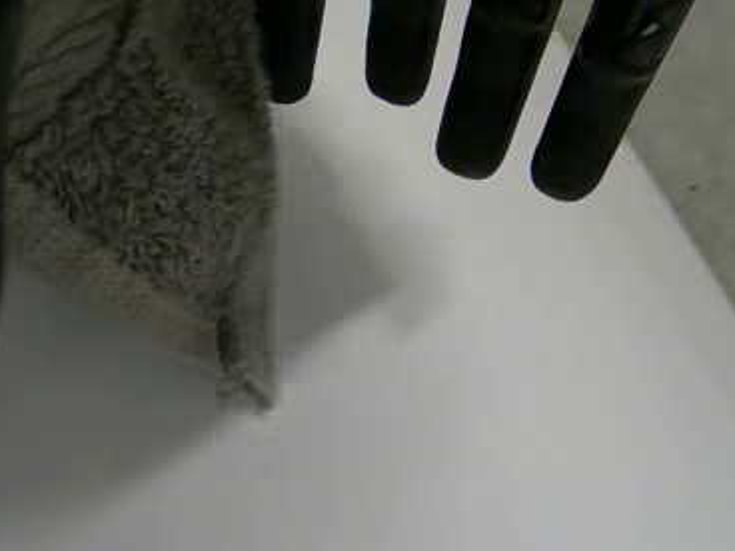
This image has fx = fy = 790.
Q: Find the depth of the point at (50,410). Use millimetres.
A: The camera is 110 mm from the point at (50,410).
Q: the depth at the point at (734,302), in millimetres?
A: Roughly 556 mm from the viewpoint.
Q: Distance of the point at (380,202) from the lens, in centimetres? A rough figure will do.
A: I'd estimate 23 cm.
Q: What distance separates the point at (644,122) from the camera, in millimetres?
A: It's 556 mm away.
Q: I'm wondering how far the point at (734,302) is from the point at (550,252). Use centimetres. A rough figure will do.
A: The distance is about 30 cm.
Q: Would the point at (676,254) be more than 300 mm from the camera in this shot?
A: yes
